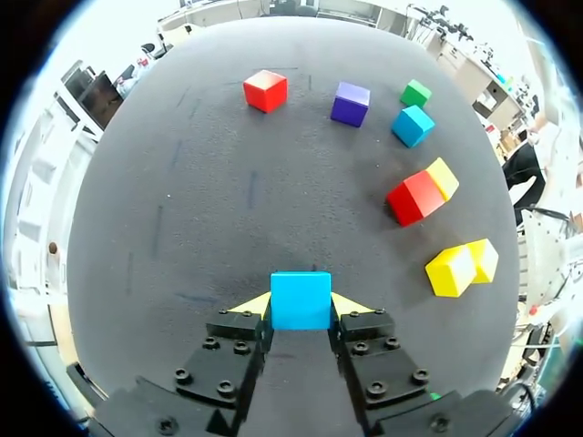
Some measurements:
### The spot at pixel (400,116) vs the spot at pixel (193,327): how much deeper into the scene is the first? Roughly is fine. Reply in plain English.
The spot at pixel (400,116) is farther from the camera than the spot at pixel (193,327) by 36 mm.

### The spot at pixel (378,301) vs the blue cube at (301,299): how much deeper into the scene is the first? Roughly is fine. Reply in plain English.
The spot at pixel (378,301) is farther from the camera than the blue cube at (301,299) by 27 mm.

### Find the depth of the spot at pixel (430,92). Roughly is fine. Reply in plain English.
Looking through the camera, the spot at pixel (430,92) is about 160 mm away.

